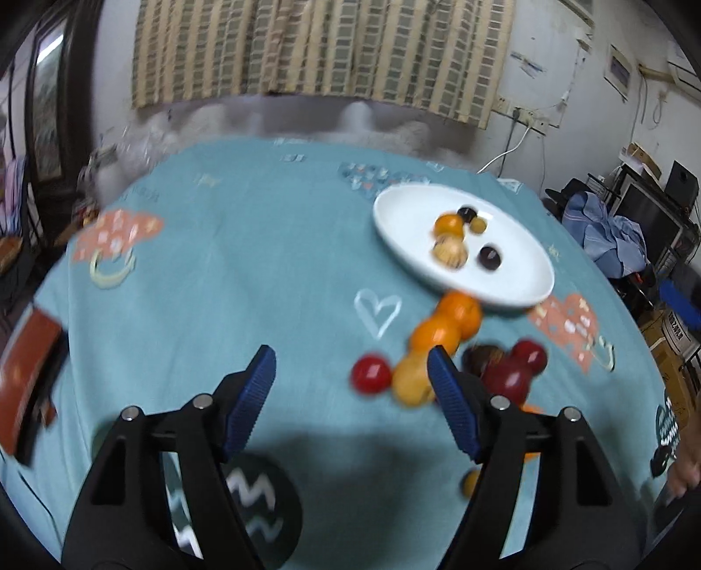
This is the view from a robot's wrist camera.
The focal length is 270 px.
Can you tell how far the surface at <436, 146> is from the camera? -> About 99.9 cm
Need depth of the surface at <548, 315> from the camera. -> About 26.8 cm
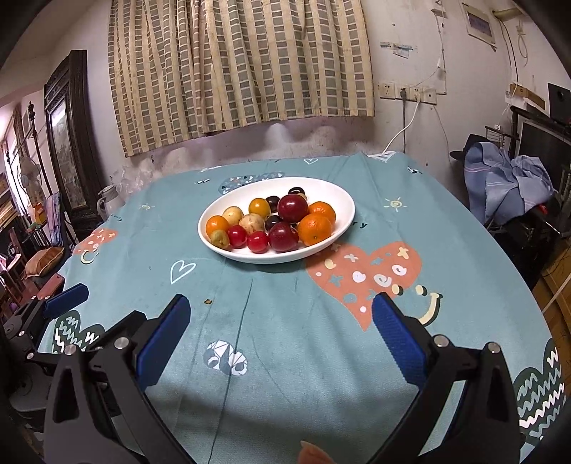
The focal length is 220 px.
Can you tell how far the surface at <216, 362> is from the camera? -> About 18.0 cm
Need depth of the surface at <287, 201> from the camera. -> About 29.5 cm
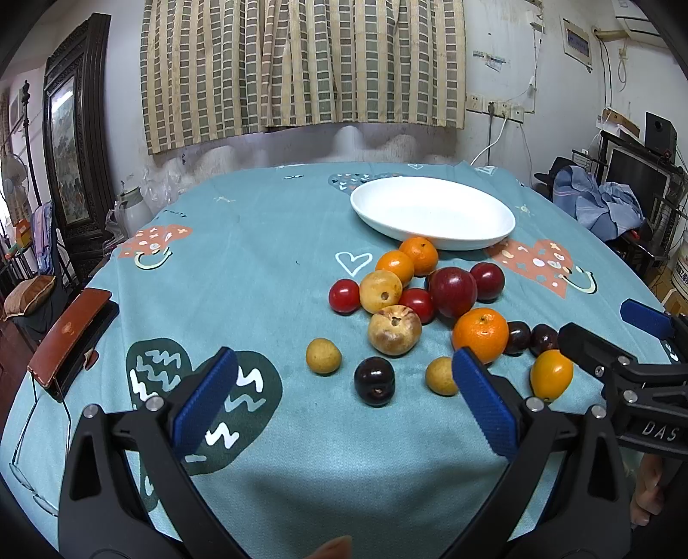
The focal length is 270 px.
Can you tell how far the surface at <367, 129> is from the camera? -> About 103.5 cm
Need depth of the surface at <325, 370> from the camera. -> About 18.0 cm
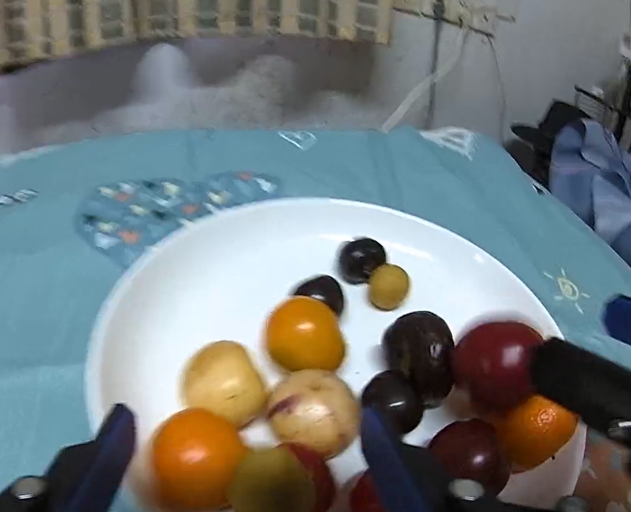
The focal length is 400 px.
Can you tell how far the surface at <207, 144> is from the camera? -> About 42.3 cm
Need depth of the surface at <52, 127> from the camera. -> About 75.8 cm
